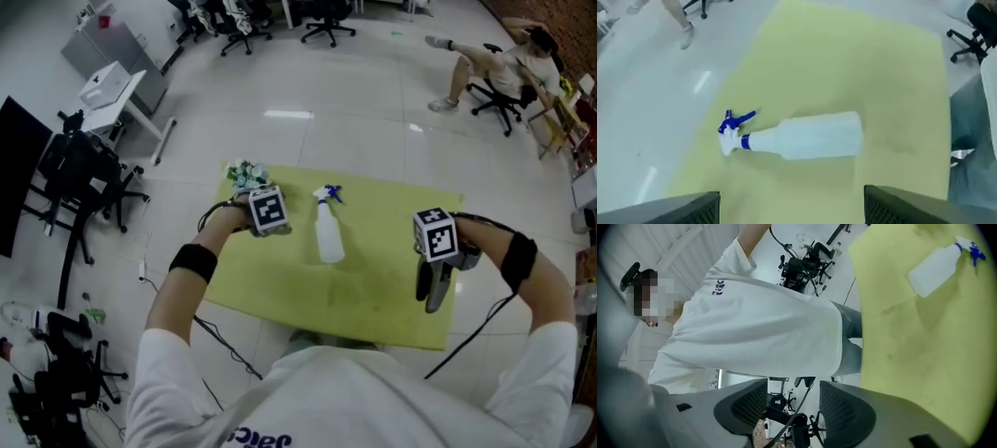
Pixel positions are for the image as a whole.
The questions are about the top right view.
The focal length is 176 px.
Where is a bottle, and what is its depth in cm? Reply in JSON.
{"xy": [799, 138], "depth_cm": 31.2}
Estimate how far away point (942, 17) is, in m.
1.692
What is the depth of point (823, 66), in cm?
46.5
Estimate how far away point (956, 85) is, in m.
1.245
